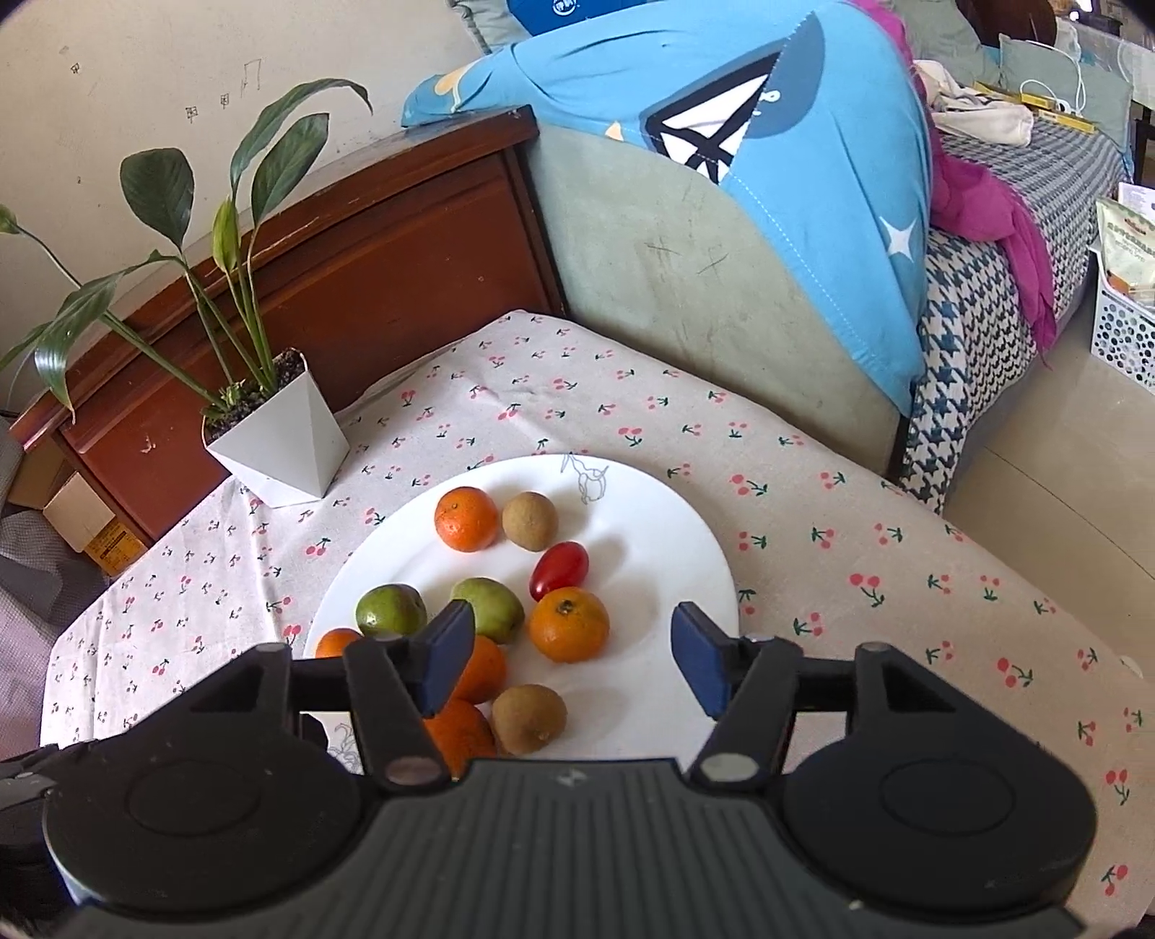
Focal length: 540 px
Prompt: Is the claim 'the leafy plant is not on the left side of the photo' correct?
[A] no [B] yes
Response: [A] no

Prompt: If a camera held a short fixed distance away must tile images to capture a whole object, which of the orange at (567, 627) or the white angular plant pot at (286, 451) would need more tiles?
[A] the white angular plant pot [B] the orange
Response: [A] the white angular plant pot

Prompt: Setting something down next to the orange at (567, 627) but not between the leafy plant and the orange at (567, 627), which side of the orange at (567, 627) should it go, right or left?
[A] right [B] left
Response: [A] right

